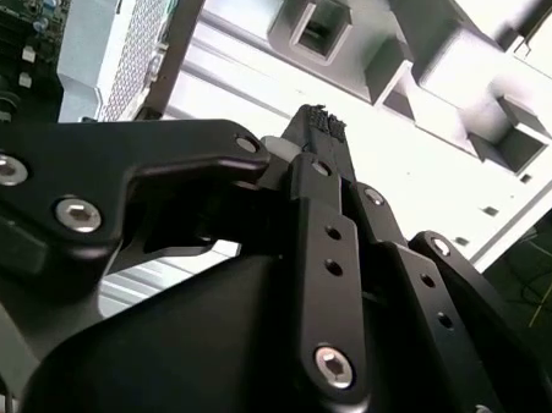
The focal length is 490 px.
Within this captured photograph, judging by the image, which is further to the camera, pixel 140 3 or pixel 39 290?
pixel 140 3

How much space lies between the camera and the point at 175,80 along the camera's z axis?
34.9cm

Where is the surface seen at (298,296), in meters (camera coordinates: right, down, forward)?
(0.004, 0.015, 0.079)

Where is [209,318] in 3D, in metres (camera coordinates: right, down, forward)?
(-0.010, 0.018, 0.076)

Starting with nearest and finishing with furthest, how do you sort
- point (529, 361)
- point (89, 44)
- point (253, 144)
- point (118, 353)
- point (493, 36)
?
point (118, 353) < point (529, 361) < point (253, 144) < point (89, 44) < point (493, 36)

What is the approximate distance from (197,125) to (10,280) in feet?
0.190

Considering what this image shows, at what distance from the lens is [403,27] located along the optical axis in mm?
285

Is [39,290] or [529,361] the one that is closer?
[39,290]

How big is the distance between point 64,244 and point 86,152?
0.025m

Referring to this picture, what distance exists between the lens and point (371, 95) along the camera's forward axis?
13.21 inches

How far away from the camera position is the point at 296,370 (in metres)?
0.066

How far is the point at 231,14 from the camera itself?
1.108 feet

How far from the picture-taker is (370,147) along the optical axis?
39.5 centimetres

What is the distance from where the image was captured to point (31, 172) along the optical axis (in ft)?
0.254

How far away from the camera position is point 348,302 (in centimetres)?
8.4

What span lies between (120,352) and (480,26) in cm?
33.9

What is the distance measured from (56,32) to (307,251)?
0.313 m

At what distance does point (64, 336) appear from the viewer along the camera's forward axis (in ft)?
0.230

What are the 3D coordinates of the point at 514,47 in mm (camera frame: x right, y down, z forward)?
(158, -105, 323)

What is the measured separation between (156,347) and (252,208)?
58 millimetres

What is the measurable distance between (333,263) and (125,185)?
0.135 feet

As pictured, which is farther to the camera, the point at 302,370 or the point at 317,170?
the point at 317,170

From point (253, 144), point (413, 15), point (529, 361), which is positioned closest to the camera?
point (529, 361)
